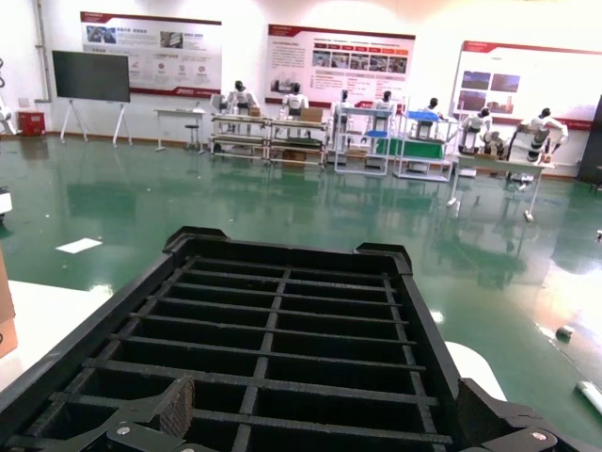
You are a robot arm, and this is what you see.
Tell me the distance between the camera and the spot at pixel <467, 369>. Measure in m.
0.53 meters.

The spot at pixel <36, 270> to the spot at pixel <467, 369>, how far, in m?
2.56 meters.

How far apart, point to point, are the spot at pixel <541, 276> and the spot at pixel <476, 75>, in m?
4.20 meters.

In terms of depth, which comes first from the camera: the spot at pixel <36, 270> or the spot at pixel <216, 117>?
The spot at pixel <36, 270>.

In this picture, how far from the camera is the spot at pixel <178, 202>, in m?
3.83 meters.

